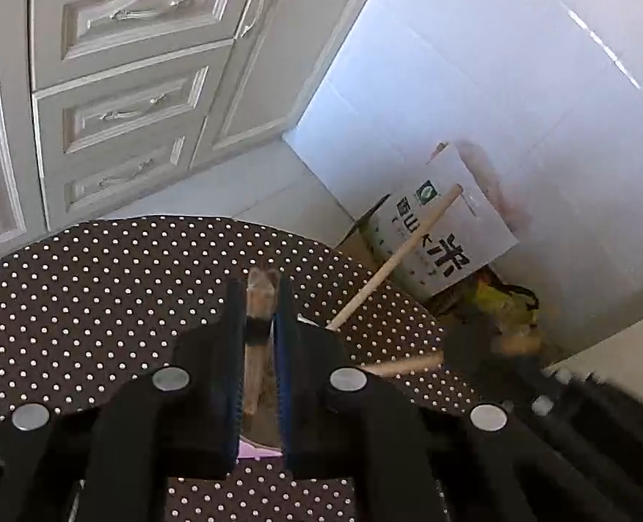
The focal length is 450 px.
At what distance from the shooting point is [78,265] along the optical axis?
1.019 feet

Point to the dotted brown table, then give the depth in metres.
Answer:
[51, 313], 0.286 metres

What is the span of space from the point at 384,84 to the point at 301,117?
1.107 ft

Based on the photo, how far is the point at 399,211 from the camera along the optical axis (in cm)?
103.4

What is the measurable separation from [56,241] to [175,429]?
0.993 ft

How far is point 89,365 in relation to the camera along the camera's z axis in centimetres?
28.5

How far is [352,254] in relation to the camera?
1180 mm

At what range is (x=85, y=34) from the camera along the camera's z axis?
0.510 meters

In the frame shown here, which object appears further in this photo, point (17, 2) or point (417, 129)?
point (417, 129)

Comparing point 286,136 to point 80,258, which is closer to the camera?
point 80,258

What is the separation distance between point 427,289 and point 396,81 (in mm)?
511

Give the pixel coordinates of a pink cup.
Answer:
(256,451)

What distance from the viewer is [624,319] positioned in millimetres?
937

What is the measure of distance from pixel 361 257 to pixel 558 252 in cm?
49.8

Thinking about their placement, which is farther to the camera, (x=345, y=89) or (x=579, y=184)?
(x=345, y=89)

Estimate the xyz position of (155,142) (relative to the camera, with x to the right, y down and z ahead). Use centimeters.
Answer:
(-35.1, -24.9, 89.4)

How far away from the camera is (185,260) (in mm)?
355

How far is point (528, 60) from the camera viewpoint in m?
0.809

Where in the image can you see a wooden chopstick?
(260, 295)

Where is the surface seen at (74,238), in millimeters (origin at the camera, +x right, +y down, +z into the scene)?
(-193, -13, 319)
